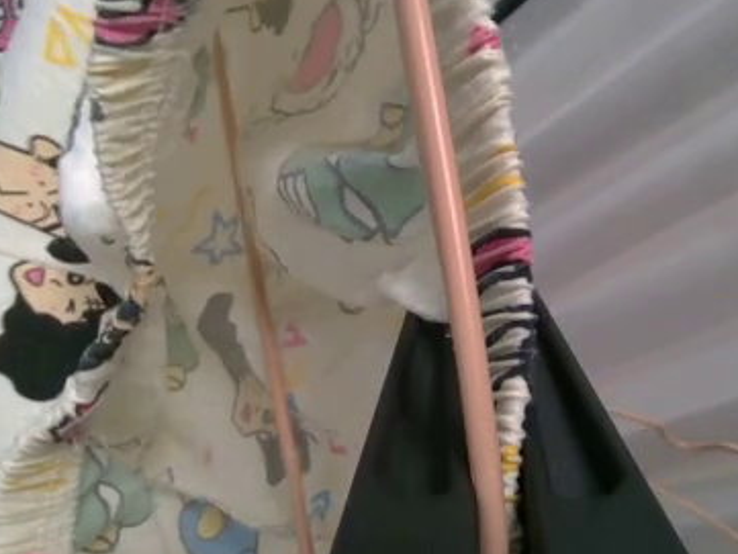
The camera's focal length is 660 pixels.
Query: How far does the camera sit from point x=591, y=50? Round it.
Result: 122 cm
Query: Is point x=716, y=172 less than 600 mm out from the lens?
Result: no
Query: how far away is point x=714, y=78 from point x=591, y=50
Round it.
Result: 26 cm
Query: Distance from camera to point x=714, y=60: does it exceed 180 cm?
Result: no
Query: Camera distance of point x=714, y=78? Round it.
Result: 102 cm
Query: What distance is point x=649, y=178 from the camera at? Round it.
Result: 109 cm
